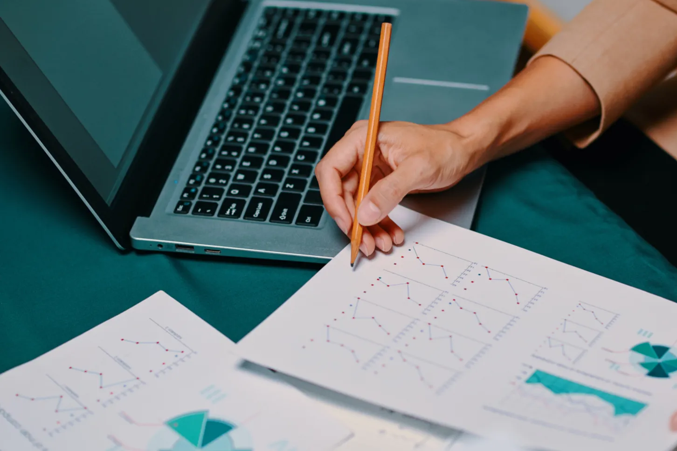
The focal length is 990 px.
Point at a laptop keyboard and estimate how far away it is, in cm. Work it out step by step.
Location: (284, 117)
Opposite edges: (224, 217), (345, 13)
Apparent size = √((345 - 224)² + (217 - 13)²) = 237 px
Actual size ≈ 19.8 cm
Distance = focal length · actual size / apparent size = 990 · 19.8 / 237 = 82.7 cm
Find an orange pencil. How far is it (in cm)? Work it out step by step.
Location: (370, 137)
Opposite edges: (353, 266), (387, 23)
Apparent size = √((387 - 353)² + (266 - 23)²) = 245 px
Actual size ≈ 17.7 cm
Distance = focal length · actual size / apparent size = 990 · 17.7 / 245 = 71.5 cm
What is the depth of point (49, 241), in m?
0.743
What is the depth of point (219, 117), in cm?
82.1
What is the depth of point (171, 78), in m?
0.831
